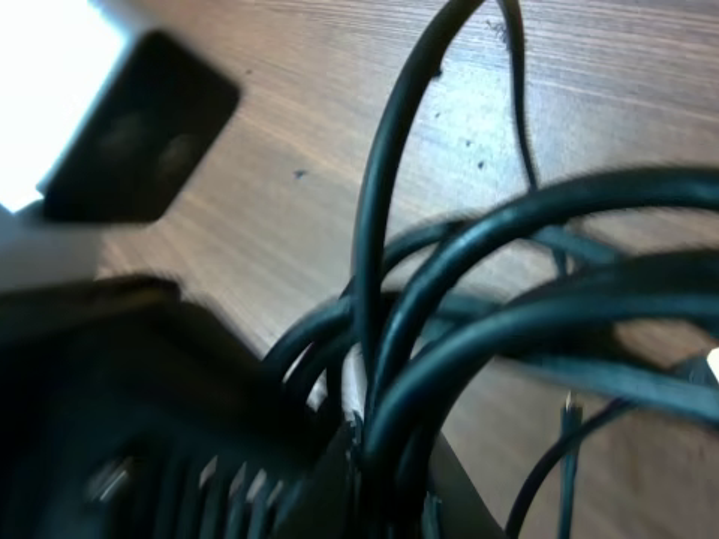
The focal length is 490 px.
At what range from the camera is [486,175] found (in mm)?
277

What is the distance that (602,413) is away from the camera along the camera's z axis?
22.8 centimetres

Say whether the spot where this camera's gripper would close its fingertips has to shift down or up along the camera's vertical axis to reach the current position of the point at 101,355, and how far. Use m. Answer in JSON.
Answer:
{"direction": "up", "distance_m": 0.019}

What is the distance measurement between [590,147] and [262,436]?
220 mm

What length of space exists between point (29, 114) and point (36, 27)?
0.58 inches

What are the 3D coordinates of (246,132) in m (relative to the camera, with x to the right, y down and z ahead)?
(-0.095, -0.117, 0.421)

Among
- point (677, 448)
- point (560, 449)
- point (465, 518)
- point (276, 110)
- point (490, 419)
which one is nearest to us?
point (465, 518)

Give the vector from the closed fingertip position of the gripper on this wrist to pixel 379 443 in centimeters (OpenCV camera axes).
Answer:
(-0.3, -0.7, -1.7)

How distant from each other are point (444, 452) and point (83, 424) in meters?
0.07

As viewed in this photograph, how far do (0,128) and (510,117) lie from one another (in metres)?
0.24

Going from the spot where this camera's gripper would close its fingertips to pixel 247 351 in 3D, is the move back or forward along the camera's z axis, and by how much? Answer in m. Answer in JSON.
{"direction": "forward", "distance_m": 0.029}

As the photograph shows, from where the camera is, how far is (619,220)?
0.23 meters

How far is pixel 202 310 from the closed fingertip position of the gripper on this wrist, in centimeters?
6.3

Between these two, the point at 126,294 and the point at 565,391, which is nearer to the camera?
the point at 126,294

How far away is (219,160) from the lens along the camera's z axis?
444 millimetres

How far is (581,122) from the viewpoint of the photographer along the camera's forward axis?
24.4cm

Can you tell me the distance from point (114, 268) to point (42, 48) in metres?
0.52

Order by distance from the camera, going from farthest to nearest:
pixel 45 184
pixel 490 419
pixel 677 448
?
pixel 490 419 > pixel 677 448 > pixel 45 184

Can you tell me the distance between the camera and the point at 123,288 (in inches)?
5.23

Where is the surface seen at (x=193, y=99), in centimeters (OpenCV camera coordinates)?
(-3.4, -3.6, 10.4)

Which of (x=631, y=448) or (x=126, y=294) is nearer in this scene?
(x=126, y=294)

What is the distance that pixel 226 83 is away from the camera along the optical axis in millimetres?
110

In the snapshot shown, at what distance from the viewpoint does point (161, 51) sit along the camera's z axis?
9.0 cm

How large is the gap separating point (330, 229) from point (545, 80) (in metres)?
0.17

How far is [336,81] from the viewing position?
1.174 feet

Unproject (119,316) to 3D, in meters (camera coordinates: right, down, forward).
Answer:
(-0.051, 0.010, 0.107)

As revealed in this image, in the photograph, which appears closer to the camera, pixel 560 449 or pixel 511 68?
pixel 560 449
